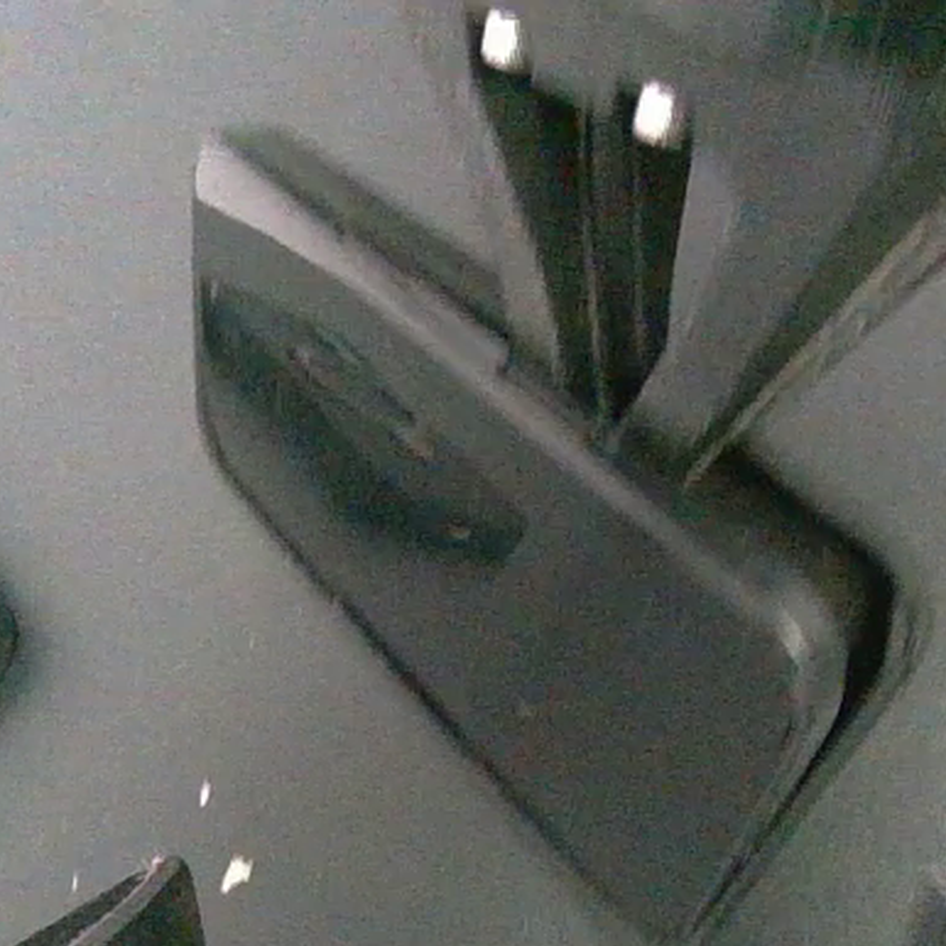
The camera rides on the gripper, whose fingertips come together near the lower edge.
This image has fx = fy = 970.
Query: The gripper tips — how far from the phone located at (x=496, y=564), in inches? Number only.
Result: 2.4
